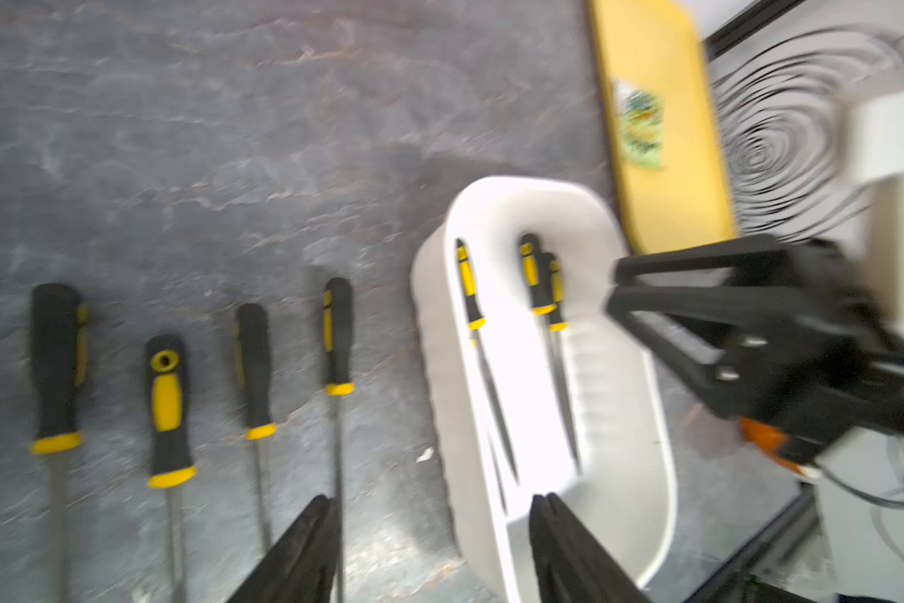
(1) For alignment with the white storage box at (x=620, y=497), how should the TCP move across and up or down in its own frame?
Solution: right 5.6 in, down 5.9 in
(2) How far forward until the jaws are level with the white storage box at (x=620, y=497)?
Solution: 4.5 in
